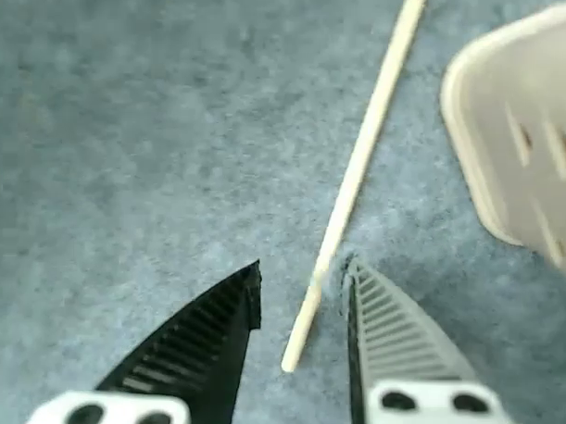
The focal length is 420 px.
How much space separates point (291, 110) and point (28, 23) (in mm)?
95

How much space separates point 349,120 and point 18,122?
4.65 inches

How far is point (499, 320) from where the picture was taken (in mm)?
151

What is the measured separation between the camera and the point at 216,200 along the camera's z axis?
0.15 metres

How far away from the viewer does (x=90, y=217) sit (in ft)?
0.51

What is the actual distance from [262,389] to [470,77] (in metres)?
0.14

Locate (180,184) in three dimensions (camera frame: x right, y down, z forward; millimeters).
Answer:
(-37, -10, 150)

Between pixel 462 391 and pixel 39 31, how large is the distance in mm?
164

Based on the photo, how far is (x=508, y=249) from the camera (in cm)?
14.4

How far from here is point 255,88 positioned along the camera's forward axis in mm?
140

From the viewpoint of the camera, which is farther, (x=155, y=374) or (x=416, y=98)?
(x=416, y=98)

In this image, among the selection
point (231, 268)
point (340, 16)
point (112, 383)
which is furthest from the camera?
point (231, 268)

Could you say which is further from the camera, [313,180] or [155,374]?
[313,180]

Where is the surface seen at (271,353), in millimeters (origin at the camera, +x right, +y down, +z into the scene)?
(-4, 55, 163)

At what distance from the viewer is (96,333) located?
168 millimetres

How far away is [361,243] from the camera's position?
0.15 m

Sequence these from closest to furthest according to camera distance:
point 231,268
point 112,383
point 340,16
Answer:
point 112,383 → point 340,16 → point 231,268

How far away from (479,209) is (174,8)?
0.397ft

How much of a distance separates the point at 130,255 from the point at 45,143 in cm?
5.0

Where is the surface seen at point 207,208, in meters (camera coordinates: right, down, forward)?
(-0.027, -0.001, 0.151)

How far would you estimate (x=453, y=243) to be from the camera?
14.6 centimetres

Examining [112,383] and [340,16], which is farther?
[340,16]

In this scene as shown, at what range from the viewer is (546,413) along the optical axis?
15.9 cm
